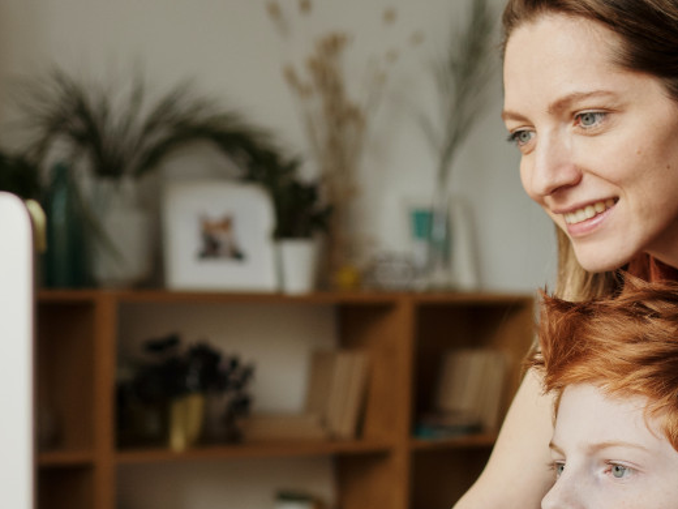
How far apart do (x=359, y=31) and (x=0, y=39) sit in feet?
3.58

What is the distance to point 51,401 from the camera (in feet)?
11.4

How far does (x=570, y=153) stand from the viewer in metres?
1.15

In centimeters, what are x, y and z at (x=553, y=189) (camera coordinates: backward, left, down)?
(-116, -20, -6)

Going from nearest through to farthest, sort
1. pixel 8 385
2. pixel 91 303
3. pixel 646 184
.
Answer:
1. pixel 8 385
2. pixel 646 184
3. pixel 91 303

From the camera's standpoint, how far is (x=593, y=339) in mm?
991

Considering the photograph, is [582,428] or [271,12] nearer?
[582,428]

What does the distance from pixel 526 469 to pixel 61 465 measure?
7.67ft

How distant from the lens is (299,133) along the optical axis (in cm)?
388

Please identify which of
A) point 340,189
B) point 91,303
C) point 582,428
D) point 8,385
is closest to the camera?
point 8,385

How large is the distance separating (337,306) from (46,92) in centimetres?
109

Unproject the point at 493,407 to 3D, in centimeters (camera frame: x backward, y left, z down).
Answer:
(-387, -49, 48)

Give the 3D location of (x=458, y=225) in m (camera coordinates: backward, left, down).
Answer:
(-4.02, -0.39, -0.10)

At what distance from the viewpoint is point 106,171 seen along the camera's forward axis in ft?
11.5

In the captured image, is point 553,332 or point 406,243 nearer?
point 553,332

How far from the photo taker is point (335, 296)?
11.8 feet

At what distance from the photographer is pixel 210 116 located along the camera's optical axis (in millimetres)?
3731

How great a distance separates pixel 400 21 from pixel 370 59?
165mm

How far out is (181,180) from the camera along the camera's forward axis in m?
3.72

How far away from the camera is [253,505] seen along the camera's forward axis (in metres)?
3.85

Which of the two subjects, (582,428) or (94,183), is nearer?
(582,428)

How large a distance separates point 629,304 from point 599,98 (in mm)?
216

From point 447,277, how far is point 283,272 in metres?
0.67
